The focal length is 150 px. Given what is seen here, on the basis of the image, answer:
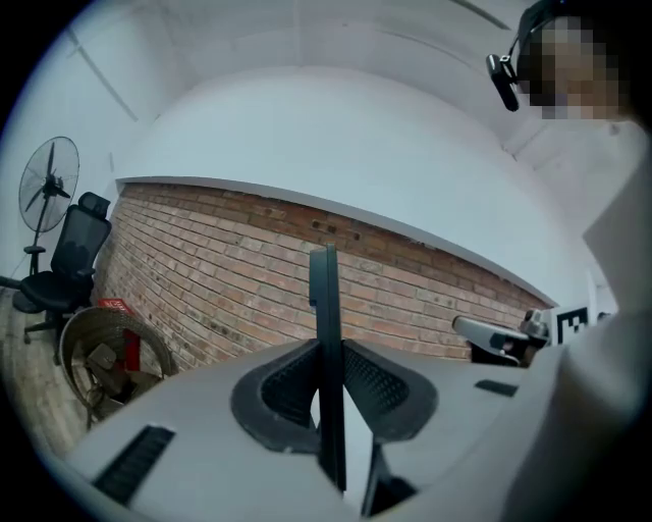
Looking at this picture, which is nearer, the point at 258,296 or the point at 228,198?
the point at 258,296

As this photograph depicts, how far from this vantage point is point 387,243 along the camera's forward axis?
670 millimetres

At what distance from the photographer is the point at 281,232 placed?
0.674 m

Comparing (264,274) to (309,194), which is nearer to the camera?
(309,194)

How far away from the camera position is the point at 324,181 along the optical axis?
575mm

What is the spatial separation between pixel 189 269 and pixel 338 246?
76.1cm

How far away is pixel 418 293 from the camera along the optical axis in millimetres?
625

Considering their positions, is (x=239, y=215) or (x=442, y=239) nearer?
(x=442, y=239)

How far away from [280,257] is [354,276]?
12.85 inches

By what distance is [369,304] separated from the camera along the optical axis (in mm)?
615

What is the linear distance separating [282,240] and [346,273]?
12.57 inches

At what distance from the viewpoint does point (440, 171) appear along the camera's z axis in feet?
2.017

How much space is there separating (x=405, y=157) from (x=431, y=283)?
2.045 feet

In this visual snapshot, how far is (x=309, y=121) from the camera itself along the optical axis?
0.661 metres

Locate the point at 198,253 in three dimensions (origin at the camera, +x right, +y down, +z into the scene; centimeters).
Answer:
(-66.2, -4.1, 64.9)

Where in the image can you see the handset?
(324, 297)

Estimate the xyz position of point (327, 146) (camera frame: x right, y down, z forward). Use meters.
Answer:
(-0.001, -0.538, 0.619)

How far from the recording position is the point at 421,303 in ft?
2.017
